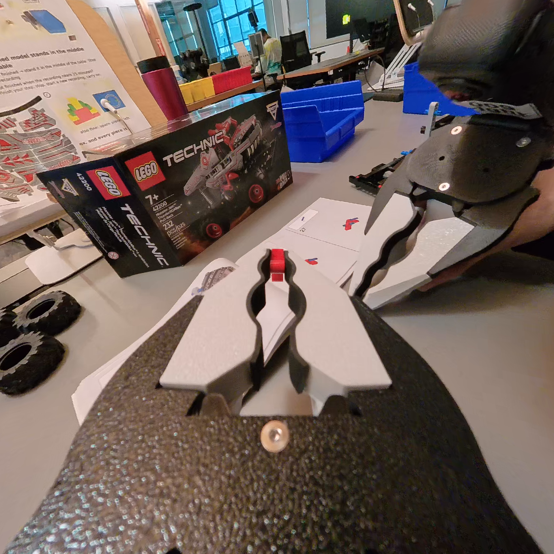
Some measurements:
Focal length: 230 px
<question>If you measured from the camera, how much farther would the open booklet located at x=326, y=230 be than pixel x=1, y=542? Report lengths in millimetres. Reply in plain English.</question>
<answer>Compared with pixel x=1, y=542, the open booklet located at x=326, y=230 is farther from the lens by 164 mm.</answer>
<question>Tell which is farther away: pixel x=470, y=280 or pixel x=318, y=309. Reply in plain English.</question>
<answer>Of pixel x=470, y=280 and pixel x=318, y=309, the more remote from the camera is pixel x=470, y=280.</answer>
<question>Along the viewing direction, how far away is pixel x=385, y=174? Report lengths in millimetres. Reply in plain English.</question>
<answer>Relative to the camera, pixel x=385, y=174 sits at a depth of 361 mm.</answer>
